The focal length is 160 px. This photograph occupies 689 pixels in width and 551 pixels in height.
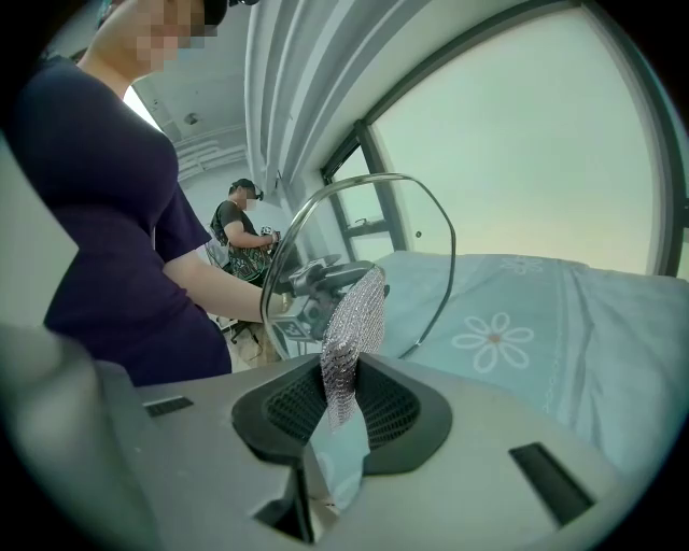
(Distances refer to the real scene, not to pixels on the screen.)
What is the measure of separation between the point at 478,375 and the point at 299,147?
221.7cm

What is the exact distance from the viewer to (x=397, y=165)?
1060 millimetres

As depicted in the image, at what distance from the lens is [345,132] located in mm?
1172

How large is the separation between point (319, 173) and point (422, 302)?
2.095 m

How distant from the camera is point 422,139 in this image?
0.791m

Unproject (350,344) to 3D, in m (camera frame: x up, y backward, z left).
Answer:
(-0.038, -0.085, -0.004)

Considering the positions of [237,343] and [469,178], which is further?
[237,343]

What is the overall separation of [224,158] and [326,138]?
79.37 inches

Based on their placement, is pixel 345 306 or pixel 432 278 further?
pixel 432 278

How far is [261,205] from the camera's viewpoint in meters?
2.525

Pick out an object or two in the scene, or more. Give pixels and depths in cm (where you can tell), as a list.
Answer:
- glass (431,257)
- silver chainmail scrubber (349,334): 8.9 cm

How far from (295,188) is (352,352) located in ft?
8.812

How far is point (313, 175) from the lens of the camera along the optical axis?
1878mm

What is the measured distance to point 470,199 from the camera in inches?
28.98

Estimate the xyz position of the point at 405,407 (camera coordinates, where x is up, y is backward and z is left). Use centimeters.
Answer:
(-5.8, -5.7, -2.8)

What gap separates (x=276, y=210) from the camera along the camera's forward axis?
2639 millimetres

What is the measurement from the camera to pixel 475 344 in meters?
0.233

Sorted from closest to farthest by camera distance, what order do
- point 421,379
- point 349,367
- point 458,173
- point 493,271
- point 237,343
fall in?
1. point 421,379
2. point 349,367
3. point 493,271
4. point 458,173
5. point 237,343
